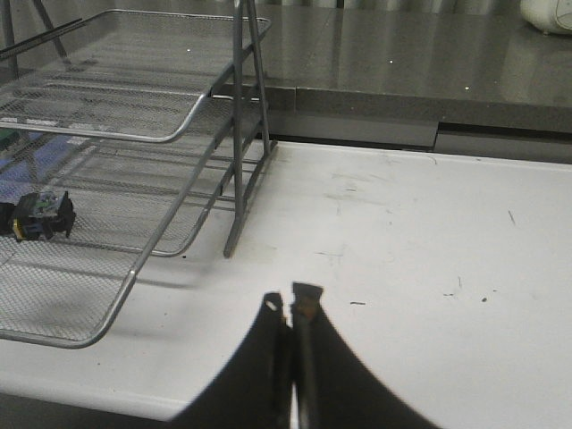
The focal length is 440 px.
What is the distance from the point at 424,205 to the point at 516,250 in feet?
0.404

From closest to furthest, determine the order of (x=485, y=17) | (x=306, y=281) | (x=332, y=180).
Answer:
(x=306, y=281), (x=332, y=180), (x=485, y=17)

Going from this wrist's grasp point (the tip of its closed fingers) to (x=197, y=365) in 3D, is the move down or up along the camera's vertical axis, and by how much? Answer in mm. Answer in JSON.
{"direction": "down", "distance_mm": 109}

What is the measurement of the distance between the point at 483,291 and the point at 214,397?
1.498 ft

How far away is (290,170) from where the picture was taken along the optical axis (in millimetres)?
666

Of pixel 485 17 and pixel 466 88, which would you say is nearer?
pixel 466 88

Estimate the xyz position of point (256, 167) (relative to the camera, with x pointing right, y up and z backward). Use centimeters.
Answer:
(-3.9, 5.2, -62.3)

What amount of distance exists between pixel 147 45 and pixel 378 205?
40.1cm

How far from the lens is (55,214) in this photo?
1.217 feet

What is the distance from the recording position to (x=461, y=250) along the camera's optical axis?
51.9cm

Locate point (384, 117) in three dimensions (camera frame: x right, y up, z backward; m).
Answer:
(0.158, 0.135, -0.685)

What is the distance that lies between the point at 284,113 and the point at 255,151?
0.080 m

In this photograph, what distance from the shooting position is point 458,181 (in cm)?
64.2

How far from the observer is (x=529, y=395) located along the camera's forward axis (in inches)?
14.50

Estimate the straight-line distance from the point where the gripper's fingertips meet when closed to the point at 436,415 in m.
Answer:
0.299

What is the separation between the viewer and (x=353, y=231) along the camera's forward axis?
1.789 ft

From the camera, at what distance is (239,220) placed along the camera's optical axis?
53.4 cm

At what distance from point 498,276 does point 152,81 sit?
451mm

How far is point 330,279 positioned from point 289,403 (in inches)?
15.34

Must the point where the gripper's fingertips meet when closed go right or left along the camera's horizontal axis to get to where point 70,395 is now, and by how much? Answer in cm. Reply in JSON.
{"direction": "left", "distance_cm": 17.8}

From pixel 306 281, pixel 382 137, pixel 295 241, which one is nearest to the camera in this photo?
pixel 306 281

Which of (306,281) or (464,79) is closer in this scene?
(306,281)

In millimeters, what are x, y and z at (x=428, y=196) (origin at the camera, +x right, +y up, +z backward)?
(201, 11, -612)

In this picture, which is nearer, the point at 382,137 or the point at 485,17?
the point at 382,137

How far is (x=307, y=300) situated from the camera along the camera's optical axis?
11.1cm

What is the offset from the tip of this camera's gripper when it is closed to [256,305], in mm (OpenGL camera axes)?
(-30, -70, -329)

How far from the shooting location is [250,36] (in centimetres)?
52.6
